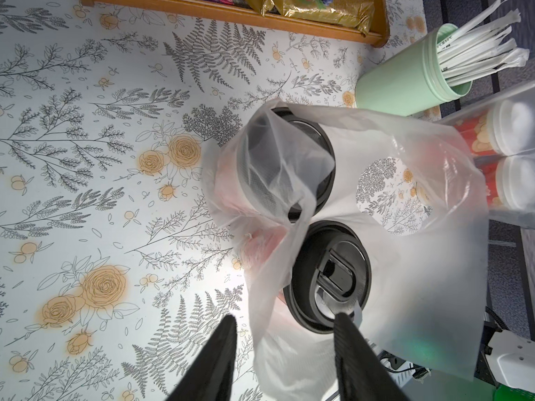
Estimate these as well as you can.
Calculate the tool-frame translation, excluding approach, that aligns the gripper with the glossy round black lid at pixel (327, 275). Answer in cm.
It's 3.7 cm right and 5.6 cm down in the gripper's frame.
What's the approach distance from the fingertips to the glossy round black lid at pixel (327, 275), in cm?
Estimated 7.9 cm.
